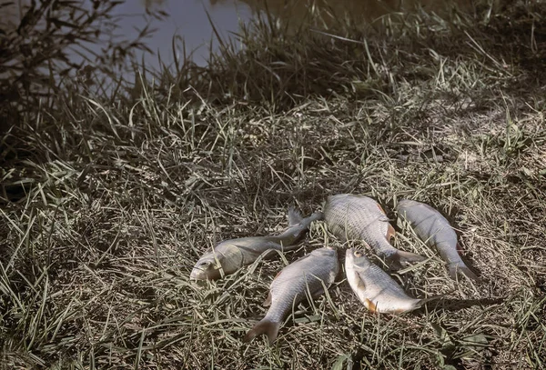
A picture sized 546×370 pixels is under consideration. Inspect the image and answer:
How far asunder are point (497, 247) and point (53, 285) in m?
2.13

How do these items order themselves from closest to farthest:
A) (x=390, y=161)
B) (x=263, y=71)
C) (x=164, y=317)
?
(x=164, y=317)
(x=390, y=161)
(x=263, y=71)

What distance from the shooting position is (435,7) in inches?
203

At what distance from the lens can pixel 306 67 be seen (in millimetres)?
4414

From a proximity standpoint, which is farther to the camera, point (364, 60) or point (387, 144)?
point (364, 60)

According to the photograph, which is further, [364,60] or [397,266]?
[364,60]

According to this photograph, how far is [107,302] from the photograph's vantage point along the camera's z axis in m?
2.97

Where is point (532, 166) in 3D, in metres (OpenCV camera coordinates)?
(1.43, -0.10, 3.53)

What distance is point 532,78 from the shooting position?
4.34m

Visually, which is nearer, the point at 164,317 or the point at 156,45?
the point at 164,317

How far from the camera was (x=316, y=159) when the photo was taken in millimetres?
3775

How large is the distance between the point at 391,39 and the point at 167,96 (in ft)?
5.63

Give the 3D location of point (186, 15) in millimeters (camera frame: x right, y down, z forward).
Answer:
(-739, -1440, 5473)

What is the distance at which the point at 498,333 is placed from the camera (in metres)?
2.62

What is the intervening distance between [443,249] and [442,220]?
0.17 meters

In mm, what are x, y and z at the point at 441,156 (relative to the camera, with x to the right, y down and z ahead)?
(984, -164, 3750)

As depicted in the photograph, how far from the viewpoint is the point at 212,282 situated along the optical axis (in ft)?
9.57

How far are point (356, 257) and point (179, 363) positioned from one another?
34.6 inches

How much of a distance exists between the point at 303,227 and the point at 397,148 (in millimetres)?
985

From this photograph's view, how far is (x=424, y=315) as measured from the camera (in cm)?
270

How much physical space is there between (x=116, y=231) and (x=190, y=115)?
0.92 meters

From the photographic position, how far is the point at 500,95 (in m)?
4.18

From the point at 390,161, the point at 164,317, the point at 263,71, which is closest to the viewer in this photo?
the point at 164,317
